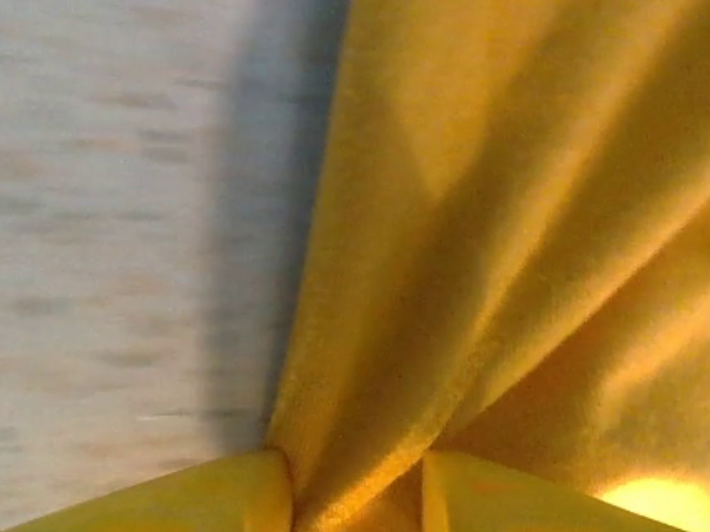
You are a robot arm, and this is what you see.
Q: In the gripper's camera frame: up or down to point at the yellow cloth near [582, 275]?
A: Needs to go up.
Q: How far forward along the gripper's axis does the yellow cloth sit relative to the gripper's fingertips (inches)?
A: I'd say 0.5 inches.
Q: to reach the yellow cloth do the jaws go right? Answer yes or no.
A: Yes.
